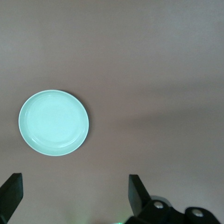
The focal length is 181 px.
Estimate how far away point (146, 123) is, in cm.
53.8
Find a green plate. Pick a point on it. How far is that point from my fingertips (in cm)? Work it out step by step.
Where the fingertips would meet: at (77, 178), depth ≈ 16.4 cm
Green plate: at (53, 122), depth ≈ 53.5 cm
Forward = object depth − fingertip depth = 53.5 − 16.4 = 37.1 cm
Right of the fingertips ≈ -9.4 cm
Down from the fingertips ≈ -2.9 cm
Distance = √(forward² + right² + down²) = √(37.1² + (-9.4)² + (-2.9)²) = 38.4 cm
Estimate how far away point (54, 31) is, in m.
0.468
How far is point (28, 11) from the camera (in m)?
0.455
